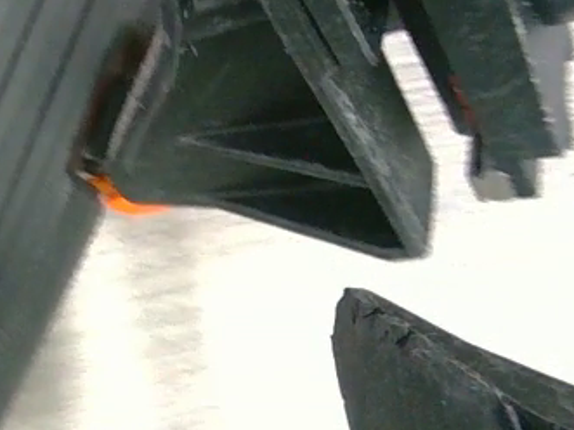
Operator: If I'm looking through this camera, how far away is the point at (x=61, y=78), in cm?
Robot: 18.9 cm
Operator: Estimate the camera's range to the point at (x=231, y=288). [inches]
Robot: 10.5 in
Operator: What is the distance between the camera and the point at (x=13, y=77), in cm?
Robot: 18.4 cm
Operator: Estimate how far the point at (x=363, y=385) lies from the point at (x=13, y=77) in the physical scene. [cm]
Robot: 11.6 cm
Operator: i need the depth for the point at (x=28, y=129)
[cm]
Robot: 18.4 cm
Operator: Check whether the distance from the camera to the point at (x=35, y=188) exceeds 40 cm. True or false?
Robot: False
